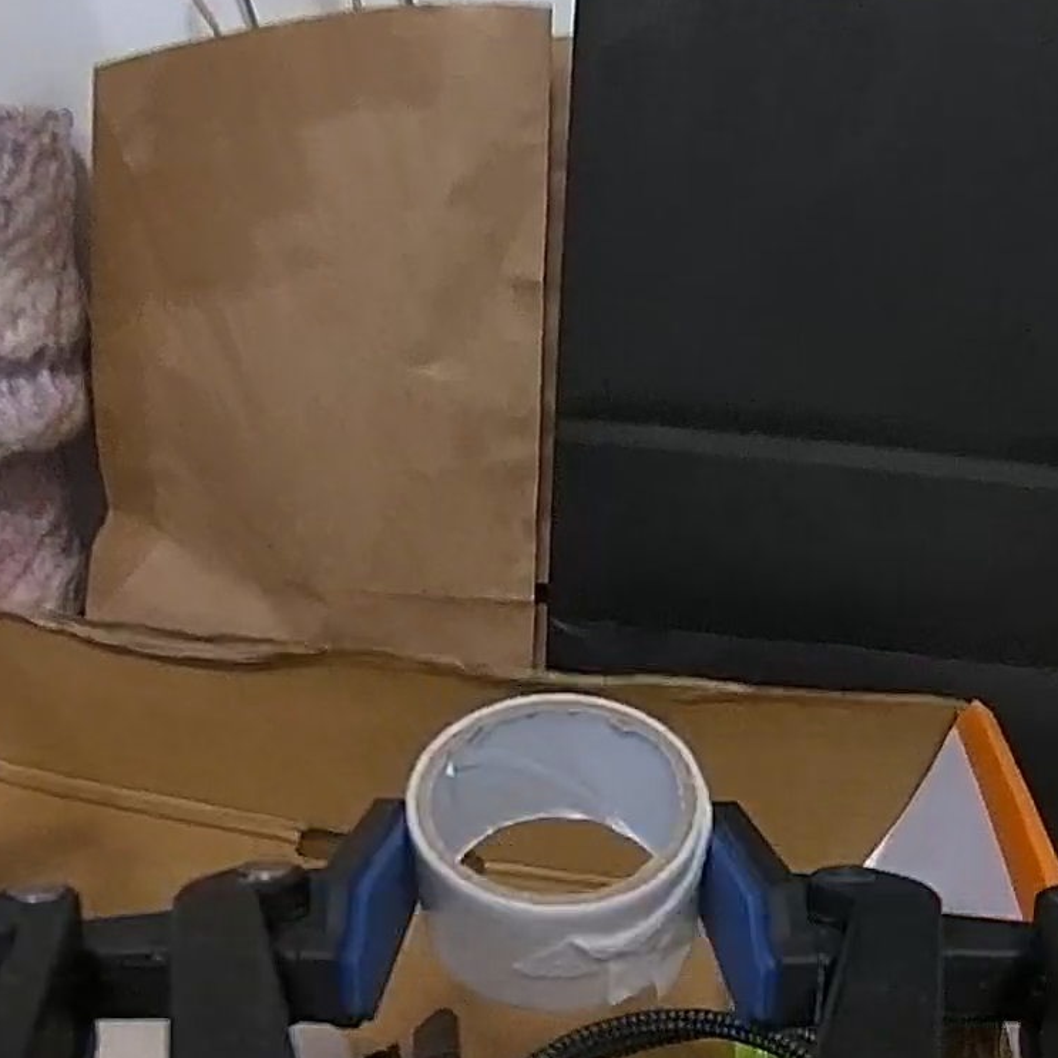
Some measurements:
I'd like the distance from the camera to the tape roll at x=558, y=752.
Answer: The tape roll at x=558, y=752 has a depth from the camera of 15.5 cm.
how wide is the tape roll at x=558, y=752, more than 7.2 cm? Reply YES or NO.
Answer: NO
